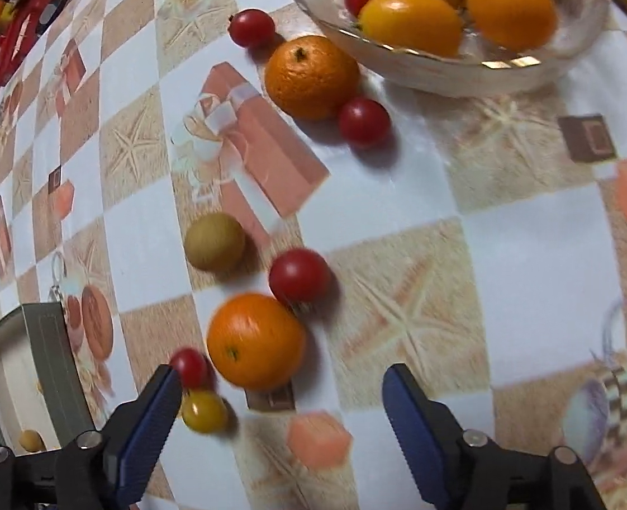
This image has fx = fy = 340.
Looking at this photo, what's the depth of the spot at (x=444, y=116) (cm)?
12.1 centimetres.
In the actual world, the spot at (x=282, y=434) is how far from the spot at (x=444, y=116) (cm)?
15.4 centimetres.
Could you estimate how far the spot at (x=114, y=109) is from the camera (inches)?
7.6 inches.
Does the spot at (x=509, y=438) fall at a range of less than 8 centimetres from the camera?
Nope.
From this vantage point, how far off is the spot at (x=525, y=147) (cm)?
10.9 centimetres.
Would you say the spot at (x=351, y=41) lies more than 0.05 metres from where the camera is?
Yep.
